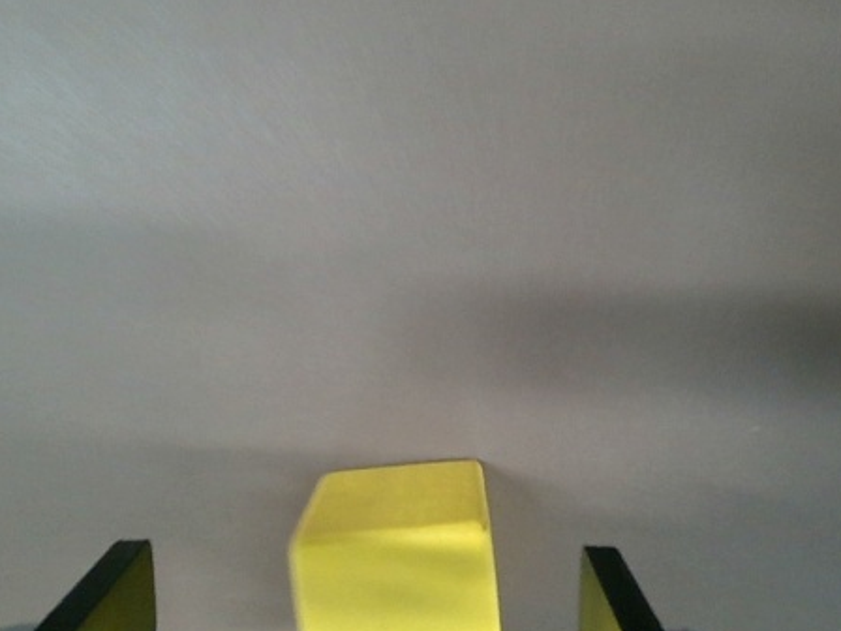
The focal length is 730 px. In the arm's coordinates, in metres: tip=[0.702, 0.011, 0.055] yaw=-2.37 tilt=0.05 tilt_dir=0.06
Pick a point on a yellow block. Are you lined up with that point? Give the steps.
Yellow block: at (395, 616)
Going straight down, the gripper lands at: (380, 531)
Gap right in the image ≈ 0.004 m
Gap up in the image ≈ -0.022 m
Image right, in the arm's axes = (cos(yaw), sin(yaw)) = (cos(-2.37), sin(-2.37)) = (-0.717, -0.697)
Image up, in the arm's axes = (-sin(yaw), cos(yaw)) = (0.697, -0.717)
Move = gap right × image right + gap up × image up = 0.004 × (-0.717, -0.697) + (-0.022) × (0.697, -0.717) = (-0.018, 0.013) m
New position = tip + move = (0.702, 0.011) + (-0.018, 0.013) = (0.684, 0.024) m
Length of the move = √((-0.018)² + 0.013²) = 0.022 m
Lined up (within 0.02 m)? 0.022 ≥ 0.02, so no
